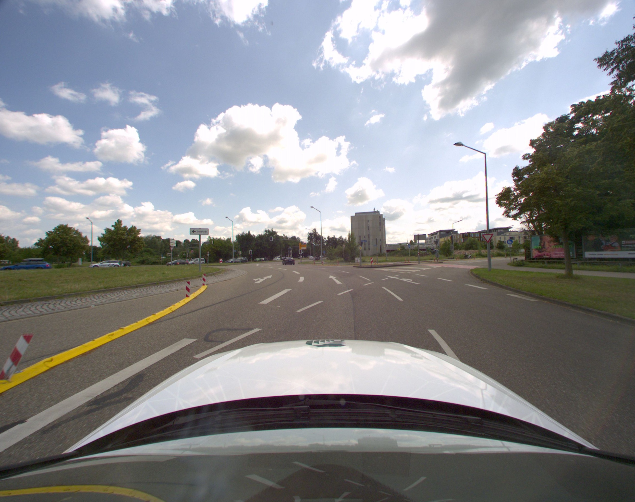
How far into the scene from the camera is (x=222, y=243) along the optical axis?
7340 cm

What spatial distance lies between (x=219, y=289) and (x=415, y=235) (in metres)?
30.9

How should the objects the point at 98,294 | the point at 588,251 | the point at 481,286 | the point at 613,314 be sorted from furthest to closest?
1. the point at 588,251
2. the point at 481,286
3. the point at 98,294
4. the point at 613,314

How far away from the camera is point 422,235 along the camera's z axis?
33785 mm

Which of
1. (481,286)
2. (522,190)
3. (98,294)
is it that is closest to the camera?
(98,294)

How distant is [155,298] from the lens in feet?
24.7

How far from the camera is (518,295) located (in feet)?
27.2

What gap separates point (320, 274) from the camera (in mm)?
17012

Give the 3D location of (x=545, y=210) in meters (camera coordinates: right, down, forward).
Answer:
(13.50, -2.33, 14.32)

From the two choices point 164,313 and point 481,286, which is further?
point 481,286

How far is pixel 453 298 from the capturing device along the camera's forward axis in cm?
766

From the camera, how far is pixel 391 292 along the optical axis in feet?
28.9

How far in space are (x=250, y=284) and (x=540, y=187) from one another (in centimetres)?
1596

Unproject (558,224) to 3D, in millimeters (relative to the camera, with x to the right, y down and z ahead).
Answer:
(12235, -1267, 12276)

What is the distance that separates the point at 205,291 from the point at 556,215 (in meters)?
18.2

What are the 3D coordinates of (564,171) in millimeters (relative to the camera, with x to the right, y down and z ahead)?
(12213, -3868, 11978)

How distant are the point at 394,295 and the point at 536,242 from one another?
30514 millimetres

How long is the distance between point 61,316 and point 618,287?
1899 centimetres

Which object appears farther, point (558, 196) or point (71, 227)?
point (71, 227)

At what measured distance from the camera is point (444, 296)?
7948 mm

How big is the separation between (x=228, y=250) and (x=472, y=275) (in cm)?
7049

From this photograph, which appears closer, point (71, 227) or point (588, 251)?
point (588, 251)

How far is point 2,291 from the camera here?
773cm
